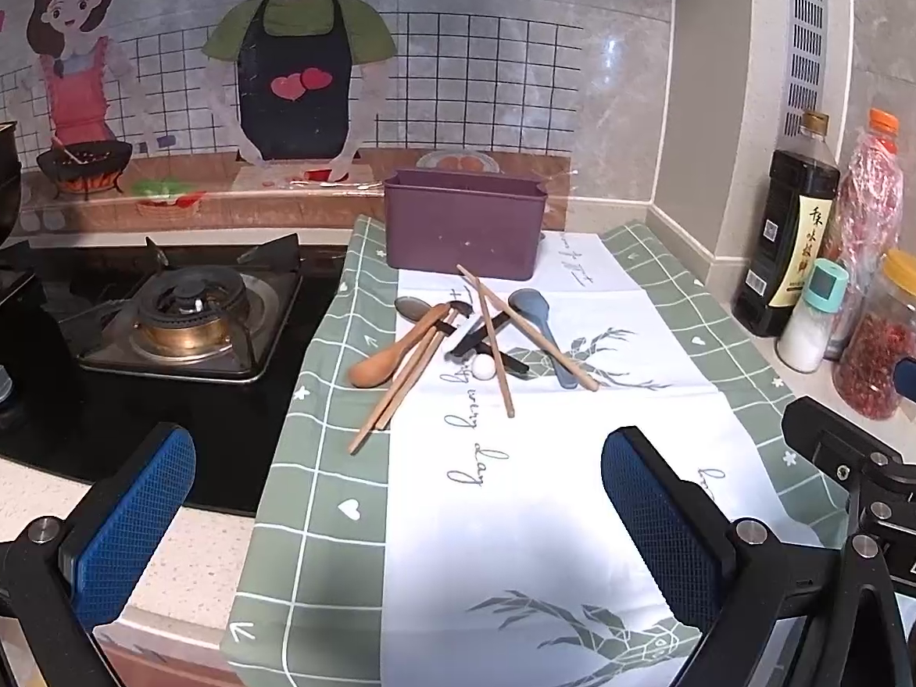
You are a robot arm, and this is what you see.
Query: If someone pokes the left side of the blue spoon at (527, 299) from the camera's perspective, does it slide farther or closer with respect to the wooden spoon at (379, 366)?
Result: farther
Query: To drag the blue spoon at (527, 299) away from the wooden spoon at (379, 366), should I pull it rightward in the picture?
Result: yes
